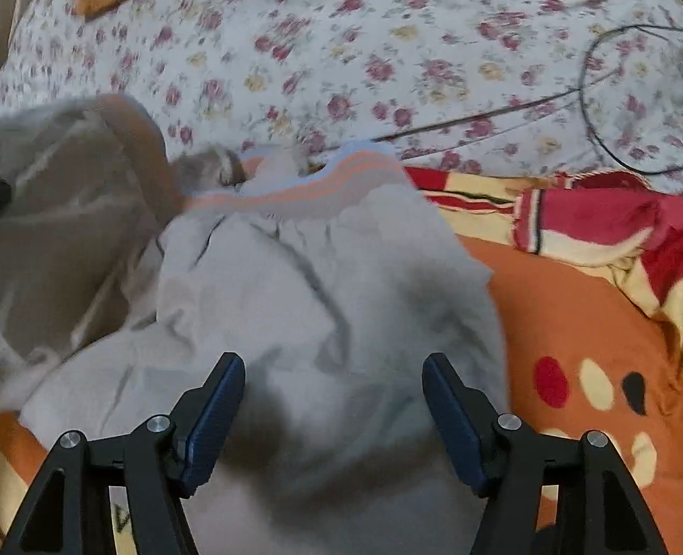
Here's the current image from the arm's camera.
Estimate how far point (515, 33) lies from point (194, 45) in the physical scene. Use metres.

about 0.384 metres

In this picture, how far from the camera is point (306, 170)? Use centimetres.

about 27.5 centimetres

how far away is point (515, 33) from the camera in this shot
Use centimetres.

about 24.7 centimetres

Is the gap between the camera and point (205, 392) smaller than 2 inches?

no

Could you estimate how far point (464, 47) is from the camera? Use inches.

about 10.4 inches

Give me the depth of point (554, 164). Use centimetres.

about 29.0 centimetres

